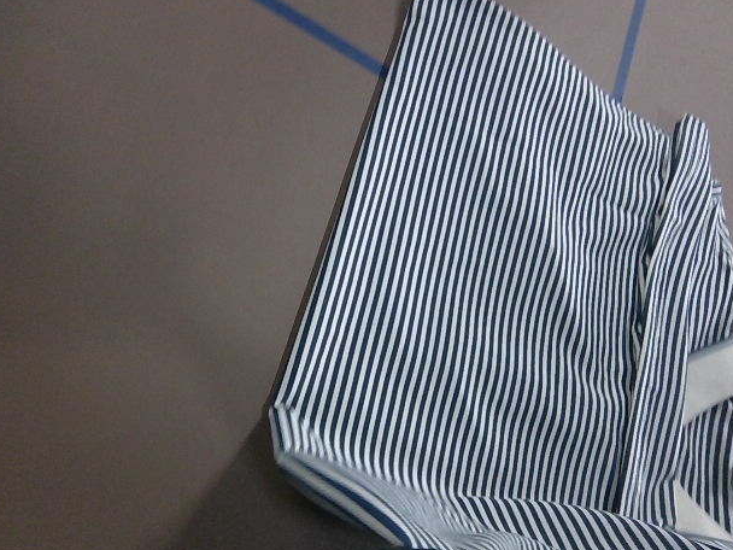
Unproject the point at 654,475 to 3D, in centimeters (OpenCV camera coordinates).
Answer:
(19.1, 13.3, 36.9)

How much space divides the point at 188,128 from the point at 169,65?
0.128 feet

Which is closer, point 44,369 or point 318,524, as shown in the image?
point 44,369

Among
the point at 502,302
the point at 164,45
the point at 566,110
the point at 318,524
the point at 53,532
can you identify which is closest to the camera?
the point at 53,532

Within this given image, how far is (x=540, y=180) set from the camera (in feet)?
1.255

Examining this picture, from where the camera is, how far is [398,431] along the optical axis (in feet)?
1.039

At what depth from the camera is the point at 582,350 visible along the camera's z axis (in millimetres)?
372

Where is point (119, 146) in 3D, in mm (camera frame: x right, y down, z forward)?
(-132, -69, 301)

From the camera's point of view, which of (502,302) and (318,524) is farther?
(502,302)

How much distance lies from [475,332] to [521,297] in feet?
0.139

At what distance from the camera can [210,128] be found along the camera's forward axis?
320 millimetres

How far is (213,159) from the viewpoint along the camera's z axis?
31.7 cm

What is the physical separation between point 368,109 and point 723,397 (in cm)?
32.8

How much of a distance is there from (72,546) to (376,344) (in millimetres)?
177

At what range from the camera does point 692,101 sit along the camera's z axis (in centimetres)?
46.8

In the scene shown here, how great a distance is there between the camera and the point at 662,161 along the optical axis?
435 millimetres

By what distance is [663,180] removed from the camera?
431 mm

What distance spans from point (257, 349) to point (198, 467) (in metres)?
0.066

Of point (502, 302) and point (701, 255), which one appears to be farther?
point (701, 255)

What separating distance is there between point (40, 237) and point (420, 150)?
0.726 feet

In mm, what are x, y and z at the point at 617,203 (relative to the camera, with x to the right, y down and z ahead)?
(186, -53, 413)

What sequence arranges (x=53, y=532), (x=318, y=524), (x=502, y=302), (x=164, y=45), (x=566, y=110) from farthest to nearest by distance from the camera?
1. (x=566, y=110)
2. (x=502, y=302)
3. (x=164, y=45)
4. (x=318, y=524)
5. (x=53, y=532)

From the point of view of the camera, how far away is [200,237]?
30.6 centimetres
